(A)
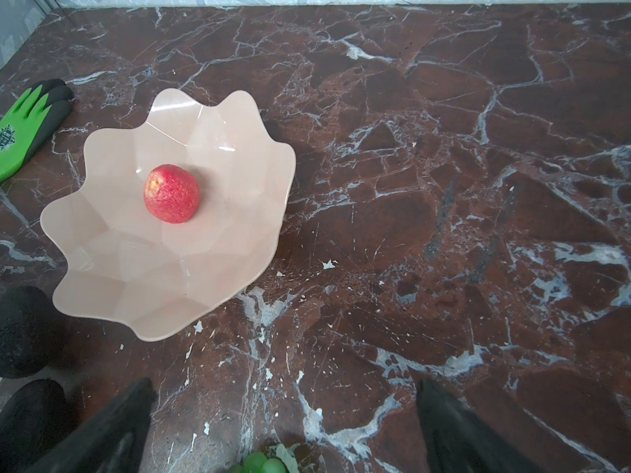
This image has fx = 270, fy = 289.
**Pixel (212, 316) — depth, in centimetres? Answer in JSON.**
{"estimate_cm": 25.8}

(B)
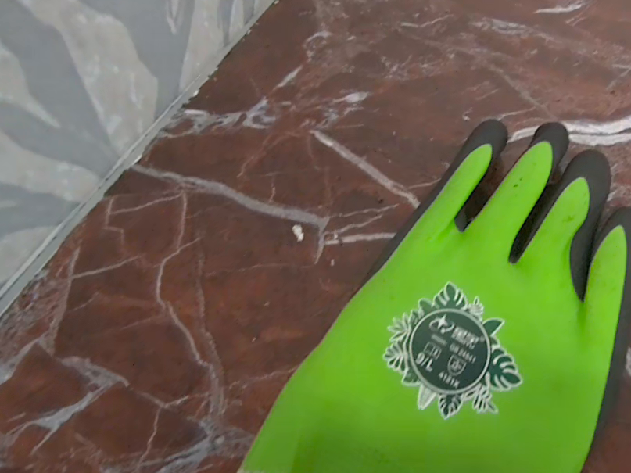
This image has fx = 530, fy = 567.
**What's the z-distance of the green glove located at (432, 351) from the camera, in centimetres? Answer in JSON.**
{"estimate_cm": 17.9}

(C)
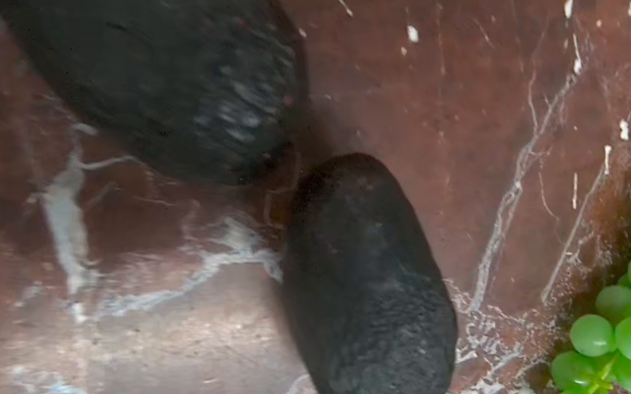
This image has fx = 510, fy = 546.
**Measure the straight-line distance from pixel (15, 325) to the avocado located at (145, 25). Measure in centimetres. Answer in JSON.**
{"estimate_cm": 11.1}

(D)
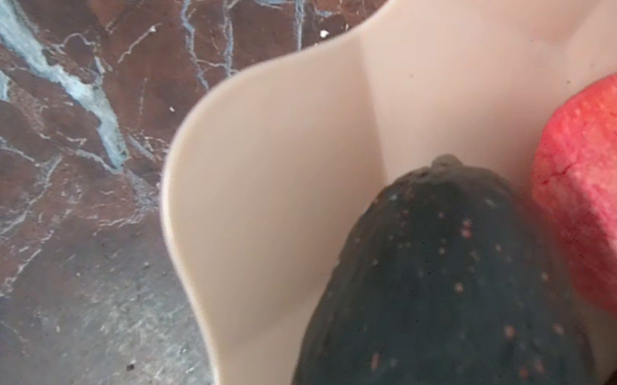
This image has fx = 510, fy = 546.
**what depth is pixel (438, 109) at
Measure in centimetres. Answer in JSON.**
{"estimate_cm": 12.5}

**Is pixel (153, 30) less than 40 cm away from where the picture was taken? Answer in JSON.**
{"estimate": true}

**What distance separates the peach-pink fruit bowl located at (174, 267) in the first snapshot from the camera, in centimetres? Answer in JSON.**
{"estimate_cm": 26.7}

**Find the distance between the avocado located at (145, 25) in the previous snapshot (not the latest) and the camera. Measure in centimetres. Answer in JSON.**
{"estimate_cm": 11.9}

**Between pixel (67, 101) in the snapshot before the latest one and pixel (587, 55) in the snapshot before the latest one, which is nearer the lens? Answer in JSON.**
{"estimate": "pixel (67, 101) in the snapshot before the latest one"}

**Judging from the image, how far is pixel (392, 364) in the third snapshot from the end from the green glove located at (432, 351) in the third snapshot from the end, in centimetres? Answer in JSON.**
{"estimate_cm": 1.4}

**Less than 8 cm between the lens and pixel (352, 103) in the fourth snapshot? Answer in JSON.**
{"estimate": false}

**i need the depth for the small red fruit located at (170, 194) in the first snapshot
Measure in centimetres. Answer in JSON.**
{"estimate_cm": 25.2}

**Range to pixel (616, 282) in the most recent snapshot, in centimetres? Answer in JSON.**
{"estimate_cm": 9.8}

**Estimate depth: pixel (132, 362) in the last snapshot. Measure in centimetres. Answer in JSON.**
{"estimate_cm": 17.9}

